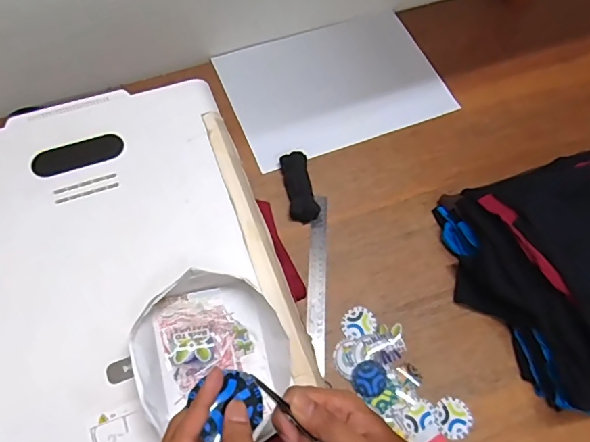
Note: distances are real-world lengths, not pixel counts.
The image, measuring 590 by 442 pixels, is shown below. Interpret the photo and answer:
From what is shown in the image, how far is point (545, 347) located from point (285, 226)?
0.43m

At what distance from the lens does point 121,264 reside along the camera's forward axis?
2.075 ft

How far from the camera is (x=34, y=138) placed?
66.4 centimetres

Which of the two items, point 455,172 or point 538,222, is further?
point 455,172

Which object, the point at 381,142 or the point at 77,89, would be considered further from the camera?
the point at 77,89

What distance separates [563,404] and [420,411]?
19.9 cm

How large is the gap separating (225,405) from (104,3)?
106.1cm

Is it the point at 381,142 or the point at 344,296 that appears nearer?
the point at 344,296

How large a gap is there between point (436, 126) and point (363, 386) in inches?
19.91

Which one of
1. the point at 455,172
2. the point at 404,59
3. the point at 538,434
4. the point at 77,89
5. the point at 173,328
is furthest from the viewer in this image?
the point at 77,89

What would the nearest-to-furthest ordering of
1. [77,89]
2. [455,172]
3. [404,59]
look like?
1. [455,172]
2. [404,59]
3. [77,89]

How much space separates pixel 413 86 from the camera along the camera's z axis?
1.01 metres

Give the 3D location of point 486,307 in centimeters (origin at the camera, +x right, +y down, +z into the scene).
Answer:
(30.9, 13.9, 76.9)

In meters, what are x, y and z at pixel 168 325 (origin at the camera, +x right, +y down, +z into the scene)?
(-0.148, 0.122, 0.558)

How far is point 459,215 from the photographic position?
77.6cm

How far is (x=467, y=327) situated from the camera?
75.8 centimetres

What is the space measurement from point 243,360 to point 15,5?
0.96 metres

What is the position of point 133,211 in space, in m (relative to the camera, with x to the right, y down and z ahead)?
(-0.216, -0.013, 0.640)

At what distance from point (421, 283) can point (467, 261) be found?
81 millimetres

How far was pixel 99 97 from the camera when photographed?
711 millimetres

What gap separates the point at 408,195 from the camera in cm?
84.5

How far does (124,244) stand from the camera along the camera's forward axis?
63.6cm

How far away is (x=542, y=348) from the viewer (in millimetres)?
694
